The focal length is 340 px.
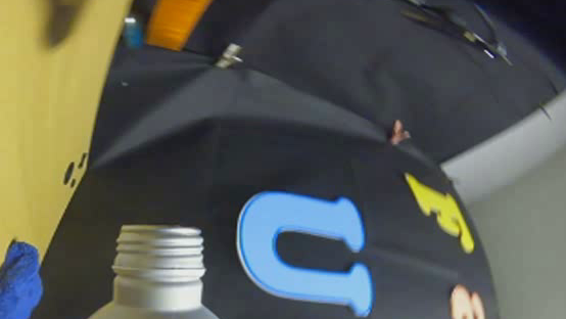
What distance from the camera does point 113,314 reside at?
7.6cm

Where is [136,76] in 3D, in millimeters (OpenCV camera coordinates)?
(-287, -218, 636)

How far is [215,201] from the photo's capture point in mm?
635

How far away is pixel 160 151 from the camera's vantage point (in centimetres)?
62.8

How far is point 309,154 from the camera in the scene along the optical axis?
0.743m

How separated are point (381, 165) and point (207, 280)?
0.554 m

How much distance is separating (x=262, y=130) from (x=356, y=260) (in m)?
0.373

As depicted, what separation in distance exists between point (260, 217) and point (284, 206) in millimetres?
63

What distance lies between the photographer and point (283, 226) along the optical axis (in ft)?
2.141

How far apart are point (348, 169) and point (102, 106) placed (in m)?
0.574

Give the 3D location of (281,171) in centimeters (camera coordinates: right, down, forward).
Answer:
(-0.4, 2.8, 70.5)

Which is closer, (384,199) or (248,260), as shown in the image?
(248,260)

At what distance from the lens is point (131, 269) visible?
83mm

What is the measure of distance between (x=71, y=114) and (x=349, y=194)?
60.7cm

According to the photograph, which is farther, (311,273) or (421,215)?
(421,215)

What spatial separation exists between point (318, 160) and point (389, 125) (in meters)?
0.265

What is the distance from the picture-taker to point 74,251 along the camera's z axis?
48.0cm

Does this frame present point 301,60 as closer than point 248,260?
No

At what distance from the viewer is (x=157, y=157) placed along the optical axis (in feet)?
2.048

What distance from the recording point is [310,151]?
0.746m

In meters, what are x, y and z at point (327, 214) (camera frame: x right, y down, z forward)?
(0.100, 0.128, 0.708)
